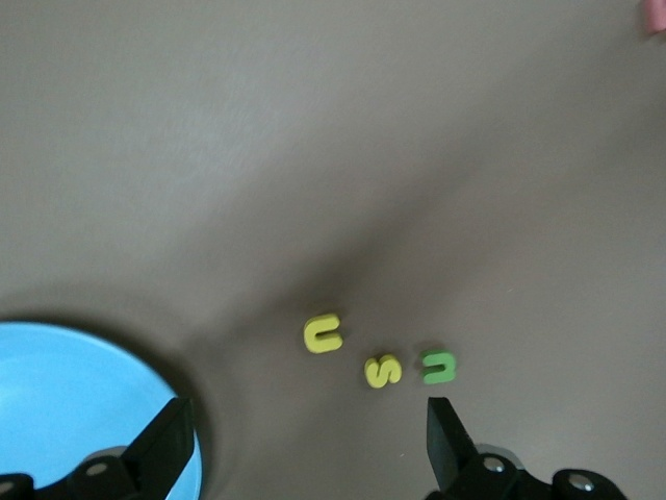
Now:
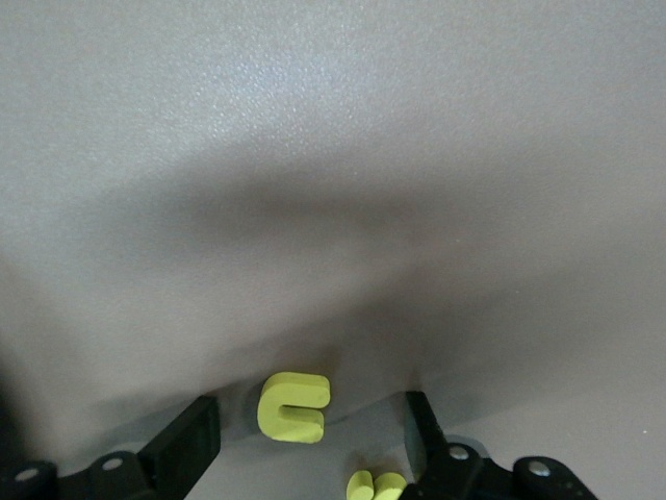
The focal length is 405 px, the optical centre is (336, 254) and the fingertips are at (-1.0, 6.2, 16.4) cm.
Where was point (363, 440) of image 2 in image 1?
[372, 338]
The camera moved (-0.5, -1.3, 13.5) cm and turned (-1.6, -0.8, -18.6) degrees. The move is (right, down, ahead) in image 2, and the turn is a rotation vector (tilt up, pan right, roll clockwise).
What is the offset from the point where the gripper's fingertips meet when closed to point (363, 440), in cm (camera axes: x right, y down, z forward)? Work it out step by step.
Match in image 1: (372, 338)
Lens distortion: small
With the camera's turn undone = (372, 338) rotated by (1.6, 0.8, 18.6) degrees = (351, 334)
Parallax in y = 334 - 440 = -106 px
Pixels from centre = 334 - 254 = 80 px
Depth = (focal length × move down - pixels from centre × move ahead) / parallax = (405 × (-1.3) - 80 × 13.5) / (-106) = (-526.5 - 1080) / (-106) = -1606.5 / (-106) = 15.2 cm
Right of the camera = (x - centre x) × depth / focal length = (363 - 336) × 15.2 / 405 = 1.0 cm
Down from the camera = (y - centre y) × depth / focal length = (440 - 254) × 15.2 / 405 = 7.0 cm
Offset = (right, down, depth) - fingertips = (1.0, 7.0, 15.2) - (-1.0, 6.2, 16.4) = (2.0, 0.8, -1.2) cm
Would the fingertips close on that exact spot? maybe
